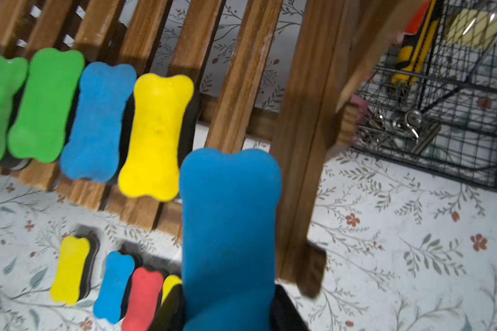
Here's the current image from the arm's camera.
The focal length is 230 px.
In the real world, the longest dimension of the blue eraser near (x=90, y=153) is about 0.068 m.
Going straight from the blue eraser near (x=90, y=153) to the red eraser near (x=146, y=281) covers 0.185 m.
